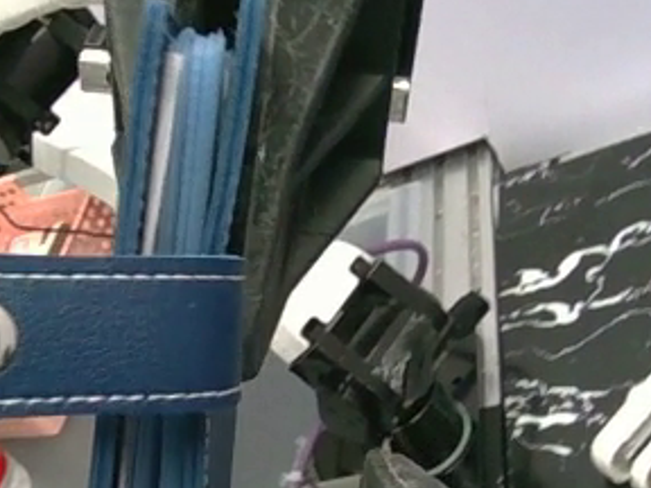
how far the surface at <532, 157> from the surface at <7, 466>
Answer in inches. About 20.1 inches.
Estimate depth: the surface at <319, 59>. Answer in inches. About 7.1 inches.
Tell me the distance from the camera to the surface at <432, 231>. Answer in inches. About 31.9 inches.
